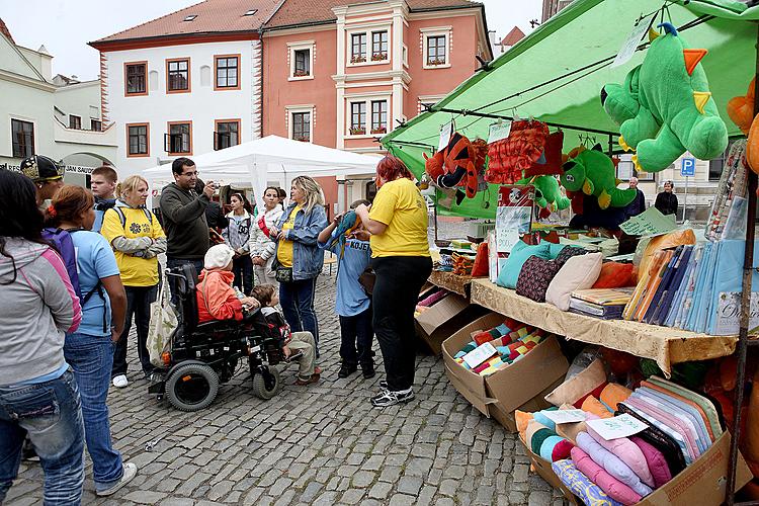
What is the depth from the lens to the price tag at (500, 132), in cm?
452.3
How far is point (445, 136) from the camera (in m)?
5.059
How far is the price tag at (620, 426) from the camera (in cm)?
243.0
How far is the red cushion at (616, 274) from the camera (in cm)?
326.2
